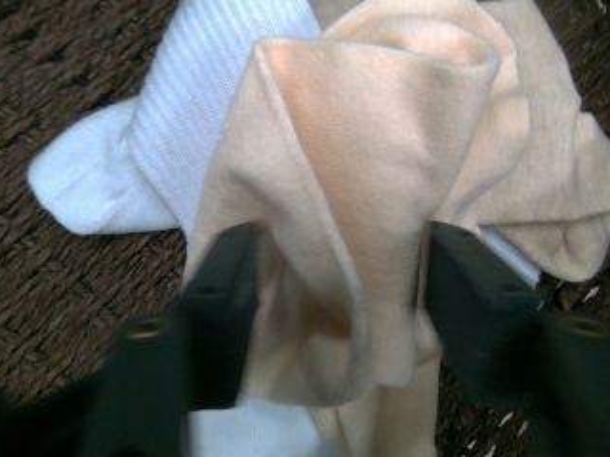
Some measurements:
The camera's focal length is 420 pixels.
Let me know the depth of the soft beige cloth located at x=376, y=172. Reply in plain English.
The distance between the lens and the soft beige cloth located at x=376, y=172 is 94 mm.
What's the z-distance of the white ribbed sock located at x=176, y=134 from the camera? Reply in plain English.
From the lens, the white ribbed sock located at x=176, y=134 is about 122 mm away.
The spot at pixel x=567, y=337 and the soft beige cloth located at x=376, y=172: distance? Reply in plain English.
Going straight from the spot at pixel x=567, y=337 to the soft beige cloth located at x=376, y=172 covers 50 mm.
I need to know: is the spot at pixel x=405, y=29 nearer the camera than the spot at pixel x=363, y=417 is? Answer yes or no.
yes
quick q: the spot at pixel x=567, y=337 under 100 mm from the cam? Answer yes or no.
yes
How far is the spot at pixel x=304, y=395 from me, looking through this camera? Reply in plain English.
The spot at pixel x=304, y=395 has a depth from the camera of 95 mm.
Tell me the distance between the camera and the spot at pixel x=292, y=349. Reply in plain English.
Along the camera's viewing axis, the spot at pixel x=292, y=349 is 93 mm out.
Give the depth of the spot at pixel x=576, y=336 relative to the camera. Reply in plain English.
The spot at pixel x=576, y=336 lies at roughly 62 mm from the camera.
